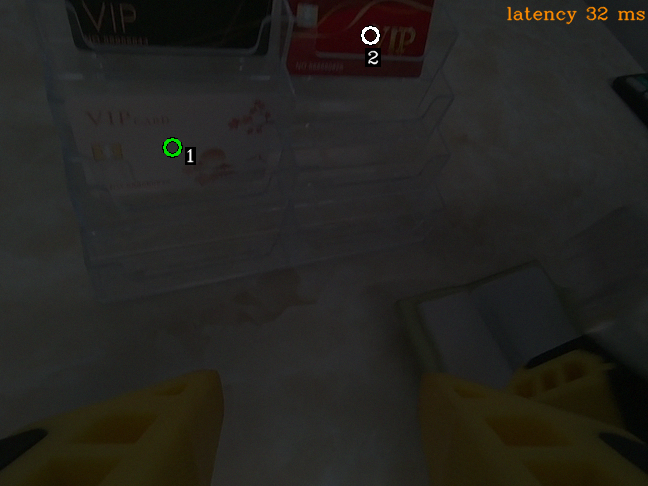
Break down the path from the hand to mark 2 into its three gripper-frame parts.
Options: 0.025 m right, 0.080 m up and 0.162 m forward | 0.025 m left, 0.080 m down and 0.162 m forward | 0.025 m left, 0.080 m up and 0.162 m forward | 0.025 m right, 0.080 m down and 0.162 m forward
0.025 m right, 0.080 m up and 0.162 m forward

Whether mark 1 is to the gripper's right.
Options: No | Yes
No

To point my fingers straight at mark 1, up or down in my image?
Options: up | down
up

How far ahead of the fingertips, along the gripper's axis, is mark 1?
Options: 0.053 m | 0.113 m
0.113 m

